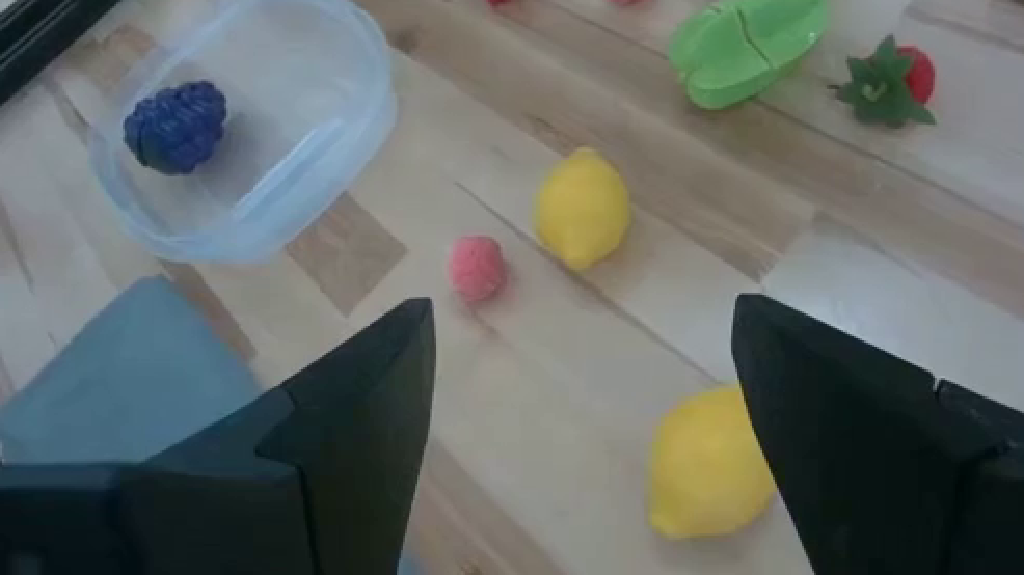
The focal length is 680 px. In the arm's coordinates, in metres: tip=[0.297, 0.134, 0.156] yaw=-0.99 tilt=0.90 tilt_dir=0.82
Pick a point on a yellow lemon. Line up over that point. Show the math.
Yellow lemon: pixel (711, 480)
Where the gripper would land: (676, 454)
Error right in the picture ≈ 0.010 m
Error up in the picture ≈ -0.009 m
Picture right, in the arm's axes = (cos(yaw), sin(yaw)) = (cos(-0.99), sin(-0.99)) = (0.549, -0.836)
Picture up, in the arm's axes = (-sin(yaw), cos(yaw)) = (0.836, 0.549)
Move = error right × picture right + error up × picture up = 0.010 × (0.549, -0.836) + (-0.009) × (0.836, 0.549) = (-0.002, -0.013) m
New position = tip + move = (0.297, 0.134) + (-0.002, -0.013) = (0.295, 0.121) m
Length of the move = √((-0.002)² + (-0.013)²) = 0.013 m
Already lined up (within 0.02 m)? 0.013 < 0.02, so yes
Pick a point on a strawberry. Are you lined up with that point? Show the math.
Strawberry: pixel (890, 88)
Where the gripper would land: (676, 454)
Error right in the picture ≈ 0.101 m
Error up in the picture ≈ 0.142 m
Picture right, in the arm's axes = (cos(yaw), sin(yaw)) = (cos(-0.99), sin(-0.99)) = (0.549, -0.836)
Picture up, in the arm's axes = (-sin(yaw), cos(yaw)) = (0.836, 0.549)
Move = error right × picture right + error up × picture up = 0.101 × (0.549, -0.836) + 0.142 × (0.836, 0.549) = (0.174, -0.006) m
New position = tip + move = (0.297, 0.134) + (0.174, -0.006) = (0.471, 0.128) m
Length of the move = √(0.174² + (-0.006)²) = 0.174 m
Lined up (within 0.02 m)? 0.174 ≥ 0.02, so no
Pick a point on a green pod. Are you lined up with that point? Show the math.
Green pod: pixel (748, 36)
Where the gripper would land: (676, 454)
Error right in the picture ≈ 0.050 m
Error up in the picture ≈ 0.176 m
Picture right, in the arm's axes = (cos(yaw), sin(yaw)) = (cos(-0.99), sin(-0.99)) = (0.549, -0.836)
Picture up, in the arm's axes = (-sin(yaw), cos(yaw)) = (0.836, 0.549)
Move = error right × picture right + error up × picture up = 0.050 × (0.549, -0.836) + 0.176 × (0.836, 0.549) = (0.175, 0.055) m
New position = tip + move = (0.297, 0.134) + (0.175, 0.055) = (0.472, 0.189) m
Length of the move = √(0.175² + 0.055²) = 0.183 m
Lined up (within 0.02 m)? 0.183 ≥ 0.02, so no
